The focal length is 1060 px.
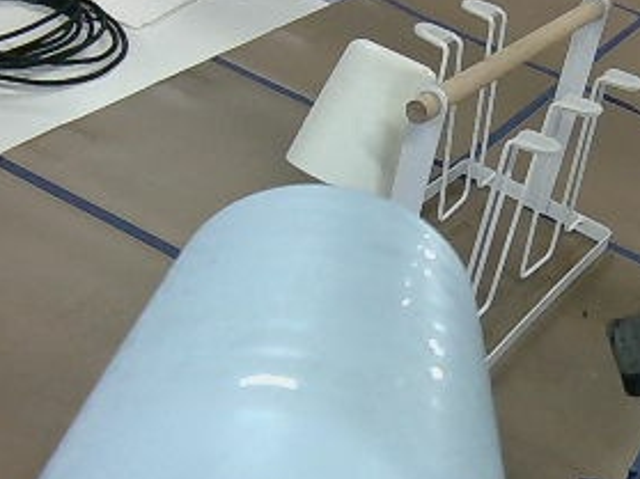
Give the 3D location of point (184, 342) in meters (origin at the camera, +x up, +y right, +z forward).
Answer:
(-0.015, -0.019, 0.156)

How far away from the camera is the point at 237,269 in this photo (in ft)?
0.57

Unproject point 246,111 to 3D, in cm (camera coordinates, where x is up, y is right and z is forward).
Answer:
(10.3, -5.8, 86.7)

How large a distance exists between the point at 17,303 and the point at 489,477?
0.53 meters

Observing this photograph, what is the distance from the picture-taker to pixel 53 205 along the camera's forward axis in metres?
0.72

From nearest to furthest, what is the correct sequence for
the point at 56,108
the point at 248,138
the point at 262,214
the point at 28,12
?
the point at 262,214
the point at 248,138
the point at 56,108
the point at 28,12

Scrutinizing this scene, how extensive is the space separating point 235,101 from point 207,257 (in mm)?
700

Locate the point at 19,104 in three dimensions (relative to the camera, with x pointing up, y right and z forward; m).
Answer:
(0.118, -0.261, 0.968)

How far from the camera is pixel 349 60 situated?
62.9 cm

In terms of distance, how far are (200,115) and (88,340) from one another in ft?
0.90

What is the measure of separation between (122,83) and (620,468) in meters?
0.62

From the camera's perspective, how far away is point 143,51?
108.4 centimetres

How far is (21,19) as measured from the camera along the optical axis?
108.9 centimetres

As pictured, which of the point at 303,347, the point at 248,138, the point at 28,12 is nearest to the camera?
the point at 303,347

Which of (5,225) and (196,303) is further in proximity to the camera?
(5,225)

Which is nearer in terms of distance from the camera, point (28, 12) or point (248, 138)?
point (248, 138)

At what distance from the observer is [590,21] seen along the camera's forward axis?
702 millimetres

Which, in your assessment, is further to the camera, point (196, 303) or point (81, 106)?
point (81, 106)

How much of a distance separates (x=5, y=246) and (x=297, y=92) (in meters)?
0.31

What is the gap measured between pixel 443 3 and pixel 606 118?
247 mm

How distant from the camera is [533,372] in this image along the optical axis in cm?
66.0

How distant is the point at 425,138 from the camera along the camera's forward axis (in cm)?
55.9

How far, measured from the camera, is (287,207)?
195mm
